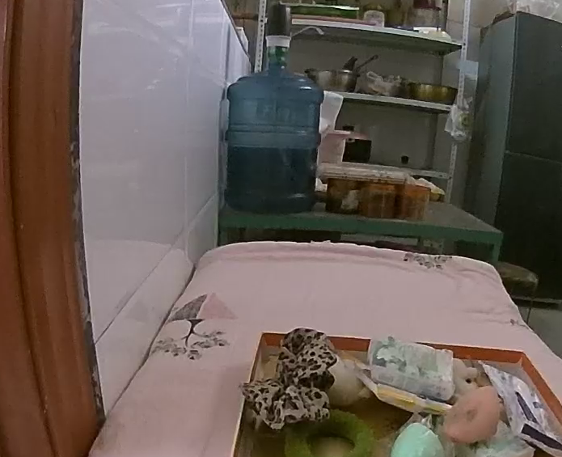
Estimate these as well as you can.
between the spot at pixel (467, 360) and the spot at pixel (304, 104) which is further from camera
The spot at pixel (304, 104).

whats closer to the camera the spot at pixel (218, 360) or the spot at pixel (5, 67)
The spot at pixel (5, 67).

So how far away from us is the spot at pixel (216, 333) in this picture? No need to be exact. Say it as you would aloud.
Fifty-nine centimetres.

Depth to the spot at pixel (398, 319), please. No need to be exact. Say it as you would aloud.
Sixty-six centimetres.

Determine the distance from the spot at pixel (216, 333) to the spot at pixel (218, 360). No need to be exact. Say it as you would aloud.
Seven centimetres.

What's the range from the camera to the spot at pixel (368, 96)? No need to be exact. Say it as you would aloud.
Two hundred thirty-five centimetres.

